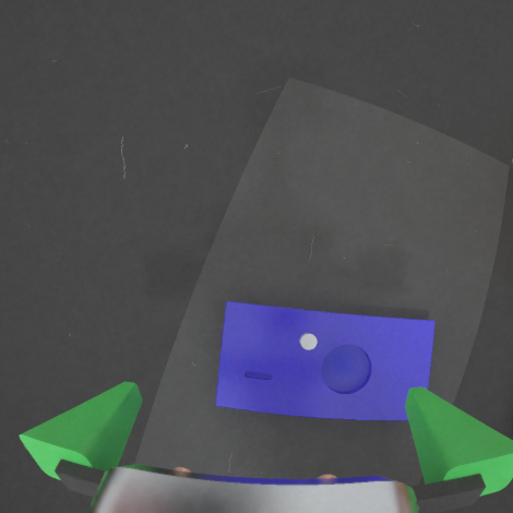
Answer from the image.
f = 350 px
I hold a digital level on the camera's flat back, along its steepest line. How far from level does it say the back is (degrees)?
Approximately 11°.
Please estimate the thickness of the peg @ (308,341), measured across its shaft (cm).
Approximately 1 cm.
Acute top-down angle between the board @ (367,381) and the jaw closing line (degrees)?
Approximately 6°.
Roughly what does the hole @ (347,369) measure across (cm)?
Approximately 3 cm.
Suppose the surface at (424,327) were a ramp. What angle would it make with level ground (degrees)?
Approximately 0°.
